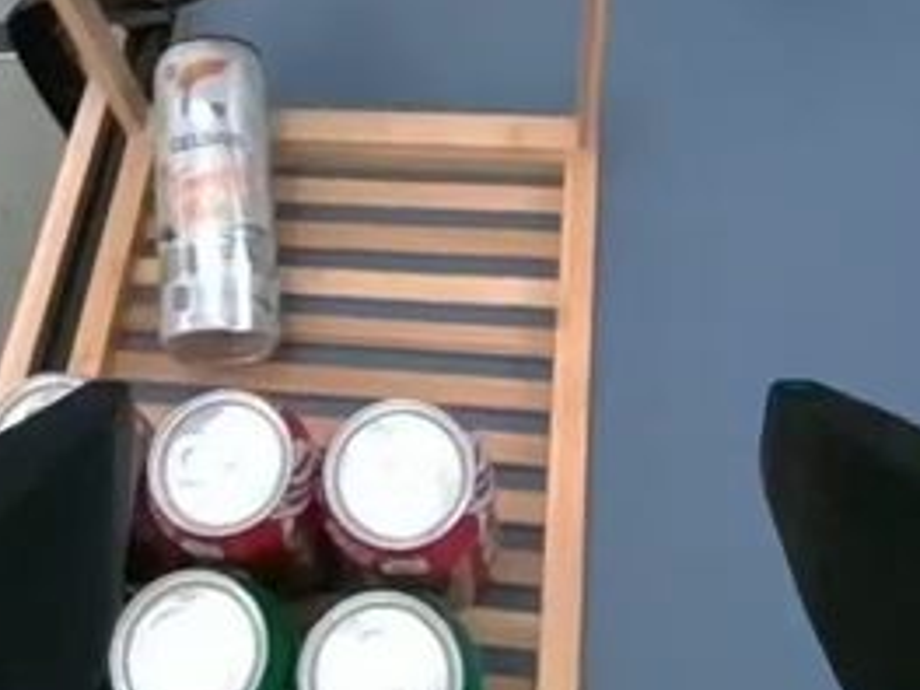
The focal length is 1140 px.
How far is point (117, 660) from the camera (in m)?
0.38
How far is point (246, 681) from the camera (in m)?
0.38
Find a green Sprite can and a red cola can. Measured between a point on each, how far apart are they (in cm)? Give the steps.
Green Sprite can: pixel (208, 639), depth ≈ 38.3 cm
Red cola can: pixel (411, 464), depth ≈ 40.4 cm
Difference across the image ≈ 8.9 cm
Depth difference = 40.4 − 38.3 = 2.1 cm
Total distance = √(difference across the image² + depth difference²) = √(8.9² + 2.1²) = 9.1 cm
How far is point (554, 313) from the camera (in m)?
0.56
